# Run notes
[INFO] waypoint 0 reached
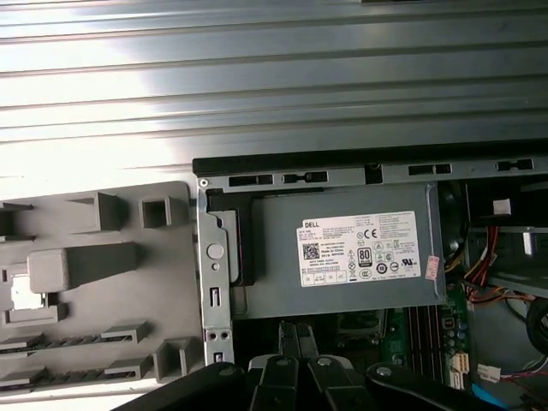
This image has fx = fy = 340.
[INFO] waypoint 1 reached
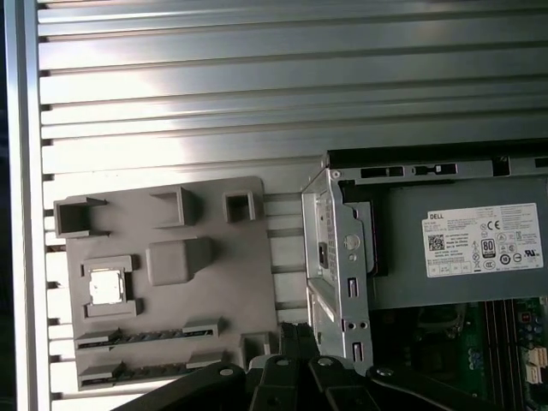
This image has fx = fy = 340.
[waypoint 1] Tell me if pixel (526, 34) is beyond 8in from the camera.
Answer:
Yes
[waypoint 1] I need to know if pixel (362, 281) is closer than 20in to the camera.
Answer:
Yes
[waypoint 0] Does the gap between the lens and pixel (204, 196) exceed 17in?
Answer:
No
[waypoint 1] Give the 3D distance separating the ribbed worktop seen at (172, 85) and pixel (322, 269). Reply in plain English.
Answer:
The estimated distance from pixel (322, 269) to the ribbed worktop seen at (172, 85) is 10.3in.
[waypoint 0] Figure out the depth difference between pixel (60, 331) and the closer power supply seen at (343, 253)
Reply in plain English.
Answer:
Depth-wise, pixel (60, 331) exceeds the power supply seen at (343, 253) by 5.7in.
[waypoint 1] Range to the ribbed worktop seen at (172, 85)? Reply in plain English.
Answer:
The ribbed worktop seen at (172, 85) appears at a camera distance of 15.0in.
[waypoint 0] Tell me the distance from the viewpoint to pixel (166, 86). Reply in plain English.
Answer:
Relative to the camera, pixel (166, 86) sits at a depth of 15.0in.
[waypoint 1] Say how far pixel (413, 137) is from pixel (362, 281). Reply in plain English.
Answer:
Straight-line distance, pixel (413, 137) to pixel (362, 281): 9.6in.
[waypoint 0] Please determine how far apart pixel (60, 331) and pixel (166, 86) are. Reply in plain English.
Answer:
Pixel (60, 331) and pixel (166, 86) are 11.5in apart.
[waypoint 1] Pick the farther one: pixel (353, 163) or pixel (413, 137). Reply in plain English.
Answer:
Depth comparison of pixel (353, 163) and pixel (413, 137): the farther is pixel (413, 137).
